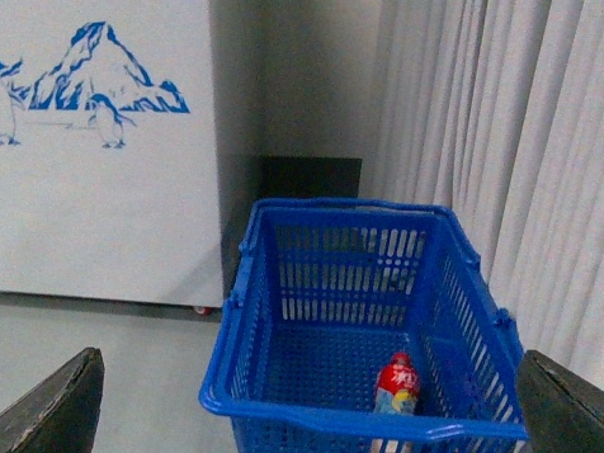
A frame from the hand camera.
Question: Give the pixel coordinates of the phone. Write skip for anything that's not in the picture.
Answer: skip

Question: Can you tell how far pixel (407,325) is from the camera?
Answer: Around 84 centimetres.

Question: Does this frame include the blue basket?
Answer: Yep.

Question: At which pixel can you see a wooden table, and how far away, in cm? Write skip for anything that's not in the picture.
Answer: skip

